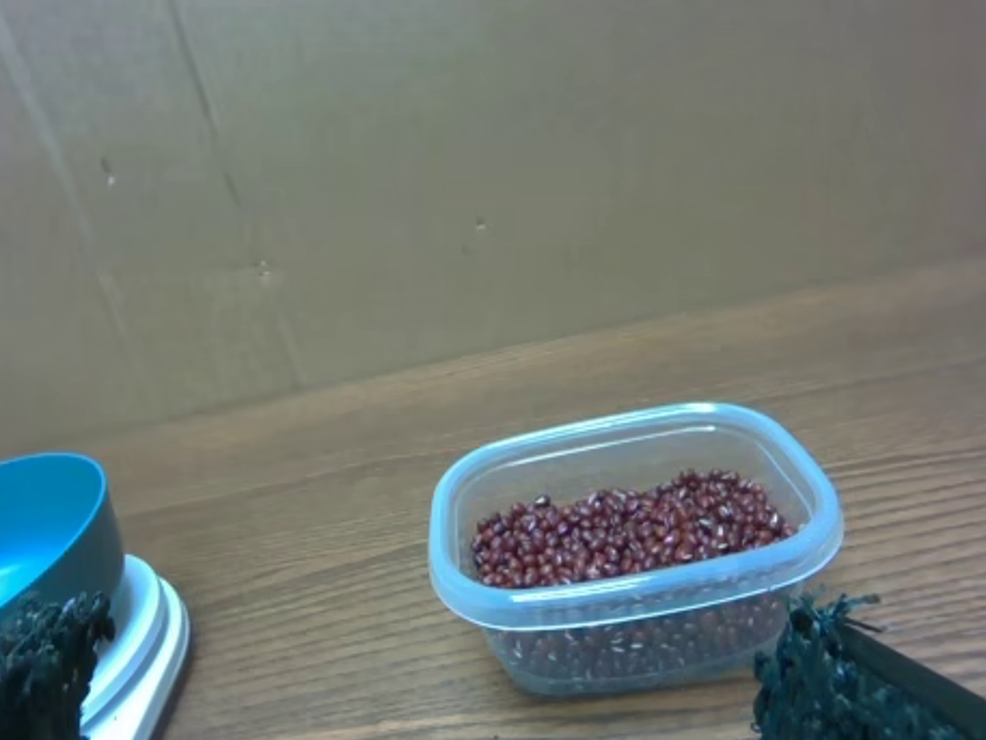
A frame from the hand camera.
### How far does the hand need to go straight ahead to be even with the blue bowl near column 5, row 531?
253 mm ahead.

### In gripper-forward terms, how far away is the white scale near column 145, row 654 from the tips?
About 177 mm along the axis.

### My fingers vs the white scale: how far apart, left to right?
I'd say 142 mm left.

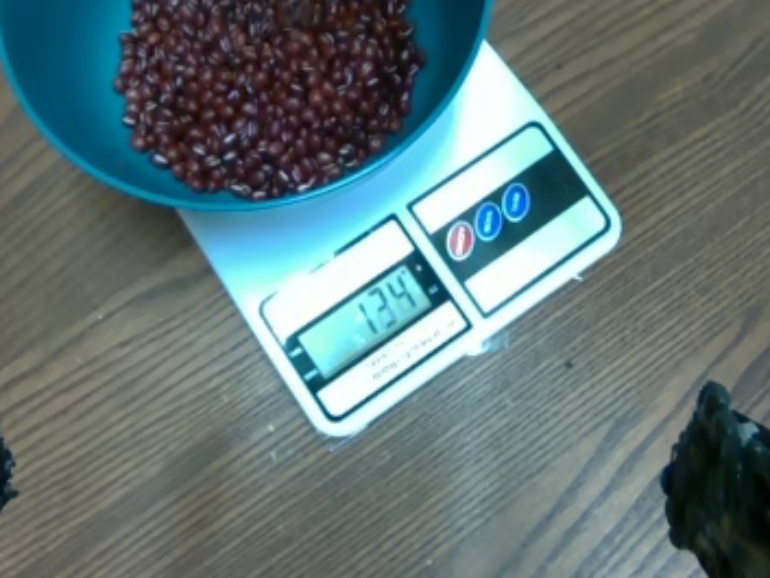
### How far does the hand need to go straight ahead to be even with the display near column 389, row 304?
168 mm ahead.

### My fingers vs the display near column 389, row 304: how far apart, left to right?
I'd say 15 mm right.

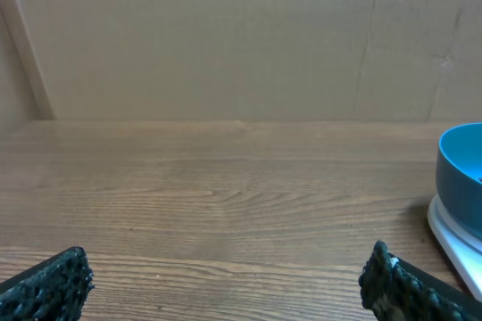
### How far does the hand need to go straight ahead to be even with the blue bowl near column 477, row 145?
232 mm ahead.

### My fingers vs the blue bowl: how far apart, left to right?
I'd say 281 mm right.

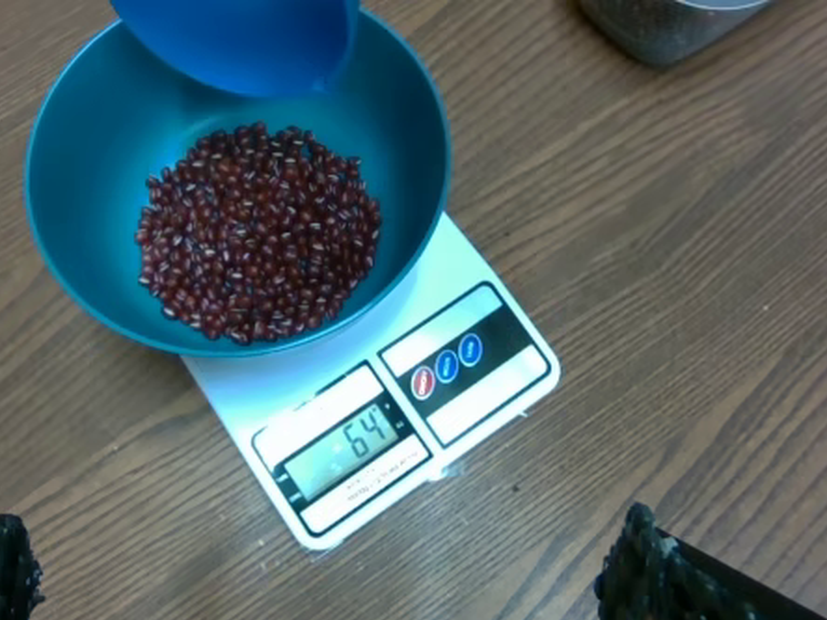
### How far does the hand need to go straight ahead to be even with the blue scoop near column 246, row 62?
215 mm ahead.

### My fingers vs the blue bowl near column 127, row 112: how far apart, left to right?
I'd say 94 mm left.

